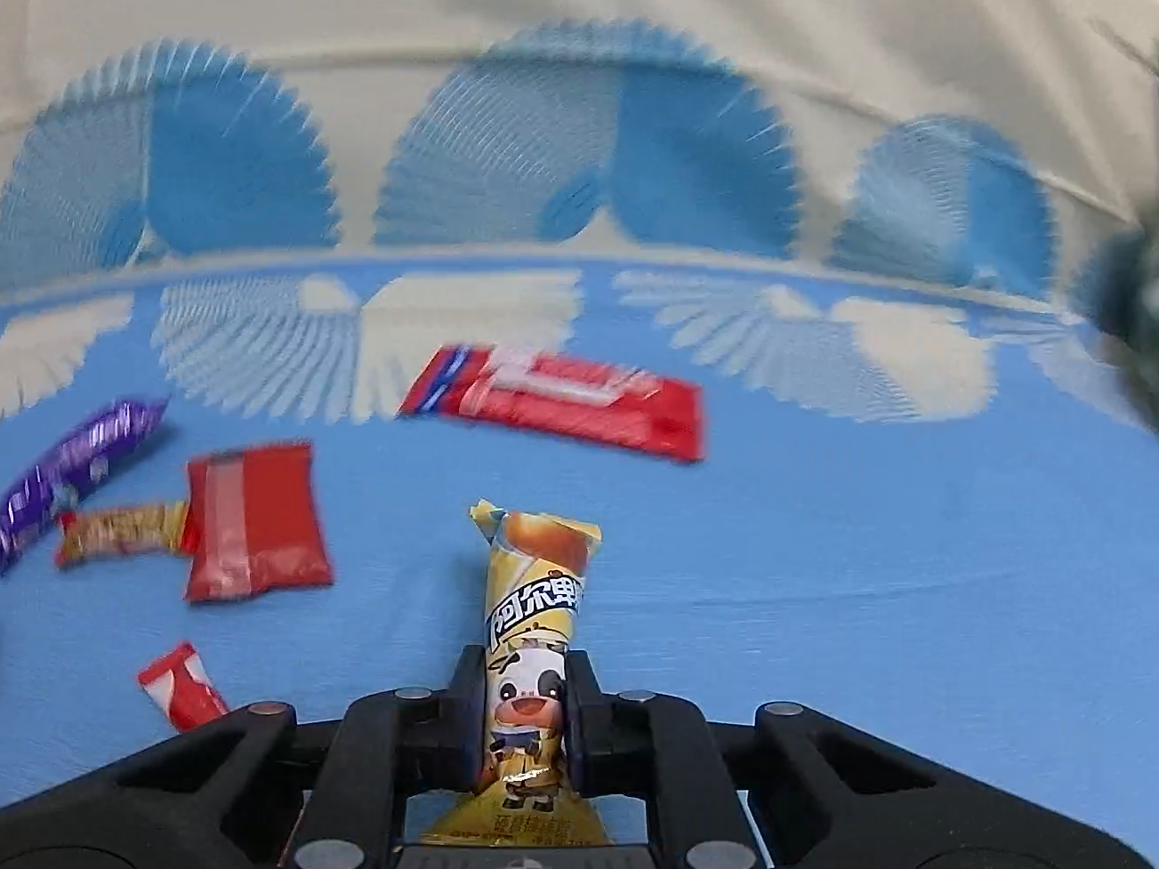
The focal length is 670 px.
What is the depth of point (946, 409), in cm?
33.2
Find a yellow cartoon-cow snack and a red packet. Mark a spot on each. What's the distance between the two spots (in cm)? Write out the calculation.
Yellow cartoon-cow snack: at (525, 806), depth ≈ 10.5 cm
Red packet: at (648, 412), depth ≈ 30.8 cm
Difference across the image ≈ 11.1 cm
Depth difference = 30.8 - 10.5 = 20.3 cm
Distance = √(difference across the image² + depth difference²) = √(11.1² + 20.3²) = 23.1 cm
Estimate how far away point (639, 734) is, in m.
0.095
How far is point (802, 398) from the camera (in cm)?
33.1
